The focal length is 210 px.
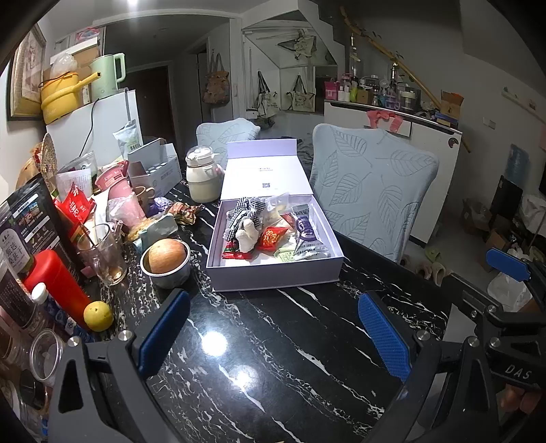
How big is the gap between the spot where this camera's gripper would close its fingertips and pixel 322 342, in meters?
0.193

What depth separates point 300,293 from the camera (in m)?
0.335

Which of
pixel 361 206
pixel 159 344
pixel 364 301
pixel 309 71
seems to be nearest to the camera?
pixel 159 344

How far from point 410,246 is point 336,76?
1.687m

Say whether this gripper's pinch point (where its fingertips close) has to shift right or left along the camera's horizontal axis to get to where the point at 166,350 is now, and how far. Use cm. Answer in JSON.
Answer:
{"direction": "left", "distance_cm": 4.7}

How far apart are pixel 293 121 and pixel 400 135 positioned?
135.7cm

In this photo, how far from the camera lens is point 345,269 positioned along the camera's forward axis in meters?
0.373

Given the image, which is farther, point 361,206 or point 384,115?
point 384,115

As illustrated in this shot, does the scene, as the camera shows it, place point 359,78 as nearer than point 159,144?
No

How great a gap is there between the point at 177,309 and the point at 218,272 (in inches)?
8.85

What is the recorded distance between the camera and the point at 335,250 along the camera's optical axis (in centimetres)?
35.2

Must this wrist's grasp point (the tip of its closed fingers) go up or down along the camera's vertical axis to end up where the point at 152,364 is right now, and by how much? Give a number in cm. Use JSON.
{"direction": "down", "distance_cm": 1.8}

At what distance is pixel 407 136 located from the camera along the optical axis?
45.06 inches

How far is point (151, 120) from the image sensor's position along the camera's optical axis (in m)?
2.880

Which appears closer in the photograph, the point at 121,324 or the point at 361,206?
the point at 121,324

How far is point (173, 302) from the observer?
9.2 centimetres

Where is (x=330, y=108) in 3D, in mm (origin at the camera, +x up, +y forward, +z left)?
(1050, 1528, -498)

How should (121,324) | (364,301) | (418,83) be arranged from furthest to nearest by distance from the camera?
(418,83) → (121,324) → (364,301)

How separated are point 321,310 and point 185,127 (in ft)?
12.383

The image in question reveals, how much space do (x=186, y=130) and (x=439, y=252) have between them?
393.7 cm

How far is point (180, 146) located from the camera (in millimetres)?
3454

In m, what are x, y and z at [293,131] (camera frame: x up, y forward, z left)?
(1.167, 2.272, -0.254)

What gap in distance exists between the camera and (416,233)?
143.8 cm

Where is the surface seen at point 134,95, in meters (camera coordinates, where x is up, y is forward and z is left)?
(0.667, 0.704, 0.678)

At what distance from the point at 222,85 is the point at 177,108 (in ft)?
5.953

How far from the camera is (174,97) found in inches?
114.58

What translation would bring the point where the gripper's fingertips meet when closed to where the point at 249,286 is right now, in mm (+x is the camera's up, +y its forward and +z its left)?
(-57, 207, 37)
